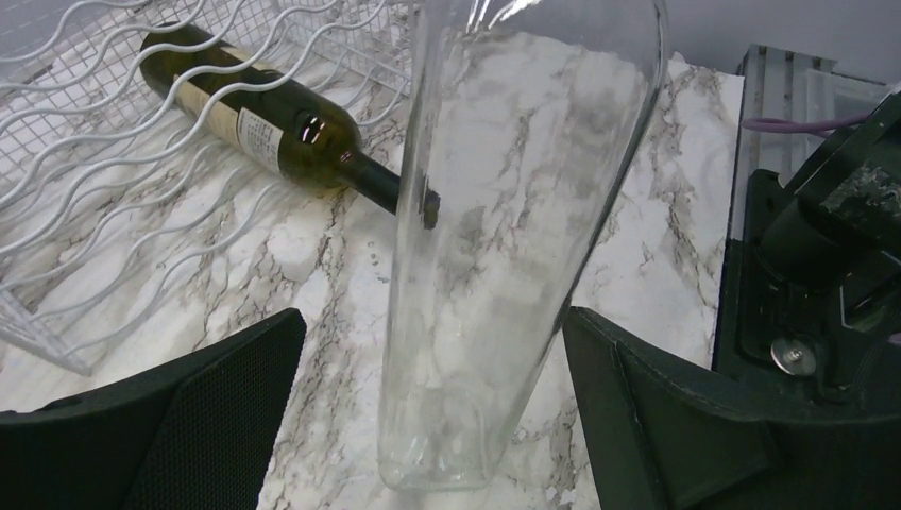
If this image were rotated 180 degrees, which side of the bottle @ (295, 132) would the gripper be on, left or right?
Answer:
Left.
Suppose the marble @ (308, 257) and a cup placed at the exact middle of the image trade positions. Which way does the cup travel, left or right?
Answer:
Left.
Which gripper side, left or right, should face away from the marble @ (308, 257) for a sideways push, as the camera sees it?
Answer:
Right.
